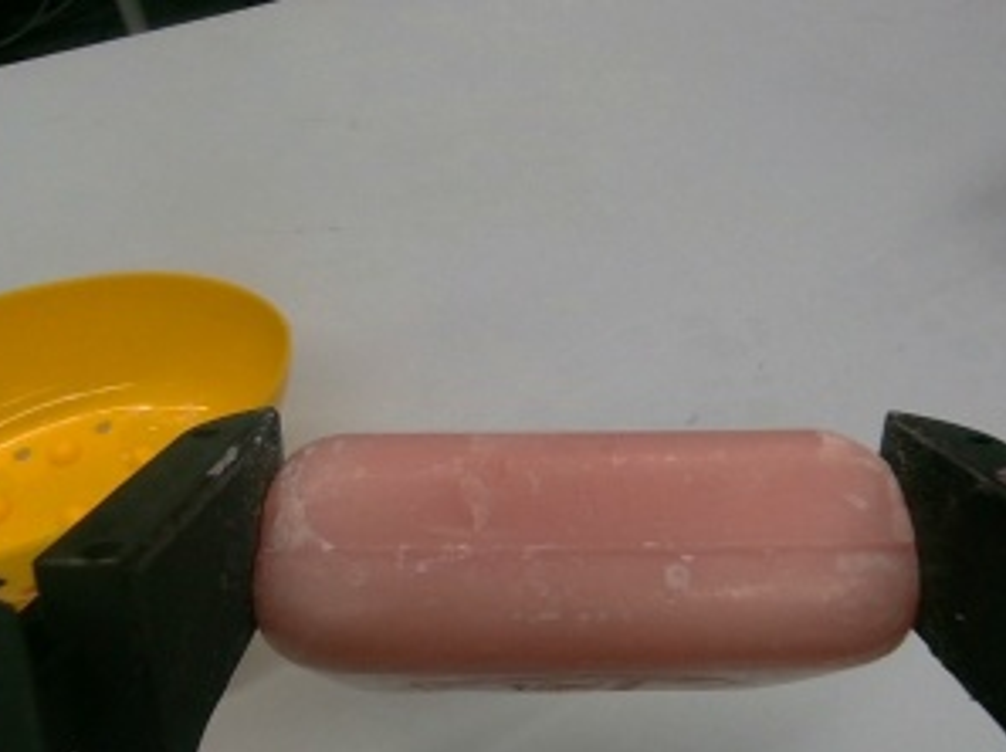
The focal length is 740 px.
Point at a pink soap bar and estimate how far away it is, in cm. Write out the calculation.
Location: (652, 557)
Endpoints: (258, 563), (912, 556)
Span in the image = √((912 − 258)² + (563 − 556)²) = 654 px
True span ≈ 7.1 cm
Depth = focal length × true span ÷ span in the image = 740 × 7.1 ÷ 654 = 8.0 cm
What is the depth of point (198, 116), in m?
0.32
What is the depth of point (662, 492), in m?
0.08
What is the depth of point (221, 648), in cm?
7.6
